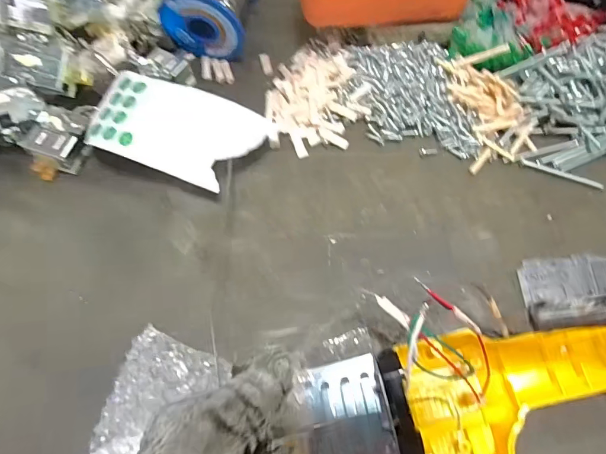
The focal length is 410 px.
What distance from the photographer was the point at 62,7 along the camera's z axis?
332 mm

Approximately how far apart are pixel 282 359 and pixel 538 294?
206mm

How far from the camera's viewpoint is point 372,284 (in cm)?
27.7

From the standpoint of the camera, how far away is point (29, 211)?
0.306 m

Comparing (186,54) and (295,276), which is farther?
(186,54)

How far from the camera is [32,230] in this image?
0.302 m

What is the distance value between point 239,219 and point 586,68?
11.35 inches

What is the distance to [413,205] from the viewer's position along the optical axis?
0.970 feet

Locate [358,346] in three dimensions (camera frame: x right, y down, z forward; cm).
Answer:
(3.5, 7.3, 25.2)

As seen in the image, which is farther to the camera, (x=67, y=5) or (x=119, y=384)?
(x=67, y=5)

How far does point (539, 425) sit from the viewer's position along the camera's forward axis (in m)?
0.240

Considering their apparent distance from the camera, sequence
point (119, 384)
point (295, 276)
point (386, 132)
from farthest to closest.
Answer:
point (386, 132) > point (295, 276) > point (119, 384)

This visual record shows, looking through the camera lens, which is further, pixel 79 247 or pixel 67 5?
pixel 67 5

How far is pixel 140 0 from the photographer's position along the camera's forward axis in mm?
342

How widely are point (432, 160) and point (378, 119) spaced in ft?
0.175

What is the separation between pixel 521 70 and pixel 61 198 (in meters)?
0.357

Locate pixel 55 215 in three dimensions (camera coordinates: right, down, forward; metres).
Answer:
(-0.172, -0.009, 0.306)

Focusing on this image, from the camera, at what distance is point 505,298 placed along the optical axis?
266 millimetres

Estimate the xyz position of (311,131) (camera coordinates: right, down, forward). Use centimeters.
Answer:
(0.7, -7.4, 31.6)

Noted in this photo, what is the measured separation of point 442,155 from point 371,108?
67mm

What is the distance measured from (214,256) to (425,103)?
0.197 m

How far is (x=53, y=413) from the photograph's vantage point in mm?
267

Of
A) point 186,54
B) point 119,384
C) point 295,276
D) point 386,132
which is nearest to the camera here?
point 119,384
